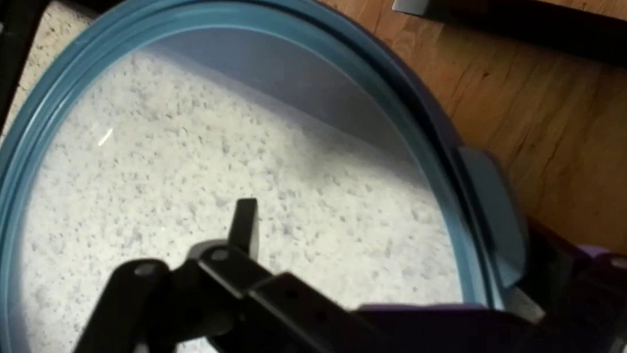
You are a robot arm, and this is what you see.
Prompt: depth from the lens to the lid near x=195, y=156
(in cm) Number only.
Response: 21.4

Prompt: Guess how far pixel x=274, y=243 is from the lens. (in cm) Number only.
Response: 19.5

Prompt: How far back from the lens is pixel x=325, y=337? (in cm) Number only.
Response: 8.0

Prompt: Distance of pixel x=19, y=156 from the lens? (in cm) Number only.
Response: 24.8

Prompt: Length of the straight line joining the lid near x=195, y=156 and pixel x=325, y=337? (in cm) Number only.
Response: 15.3

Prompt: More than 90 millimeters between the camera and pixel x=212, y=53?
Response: Yes.

